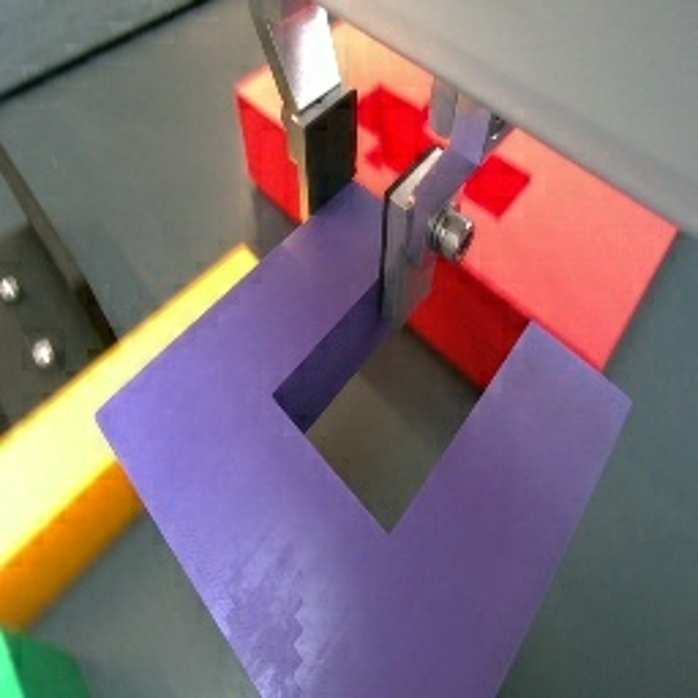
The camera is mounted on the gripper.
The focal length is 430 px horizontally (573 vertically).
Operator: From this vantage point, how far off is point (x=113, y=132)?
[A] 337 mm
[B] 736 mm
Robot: A
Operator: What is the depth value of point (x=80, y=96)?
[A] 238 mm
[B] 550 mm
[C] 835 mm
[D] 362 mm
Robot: D
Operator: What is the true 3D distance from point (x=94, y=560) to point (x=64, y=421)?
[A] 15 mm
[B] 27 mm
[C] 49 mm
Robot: C
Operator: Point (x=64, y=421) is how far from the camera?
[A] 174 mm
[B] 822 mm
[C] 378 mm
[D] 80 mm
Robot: A
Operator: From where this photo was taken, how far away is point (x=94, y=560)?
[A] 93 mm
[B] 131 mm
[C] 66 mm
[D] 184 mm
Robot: D
